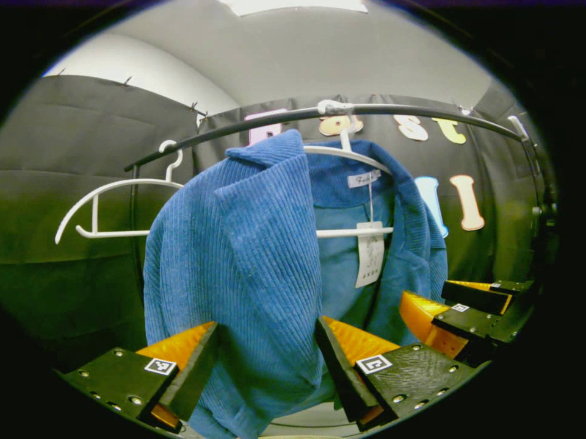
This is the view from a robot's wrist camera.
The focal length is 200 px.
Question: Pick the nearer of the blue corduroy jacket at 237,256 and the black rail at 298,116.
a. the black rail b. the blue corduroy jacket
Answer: b

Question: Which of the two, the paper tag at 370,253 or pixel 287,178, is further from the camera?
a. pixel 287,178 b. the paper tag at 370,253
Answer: b

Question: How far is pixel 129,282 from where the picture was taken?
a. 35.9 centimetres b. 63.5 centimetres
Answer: b

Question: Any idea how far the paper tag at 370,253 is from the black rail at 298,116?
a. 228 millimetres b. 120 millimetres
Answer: a

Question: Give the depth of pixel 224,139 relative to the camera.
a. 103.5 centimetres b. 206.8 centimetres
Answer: a

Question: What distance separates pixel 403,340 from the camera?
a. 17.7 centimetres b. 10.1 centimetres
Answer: a

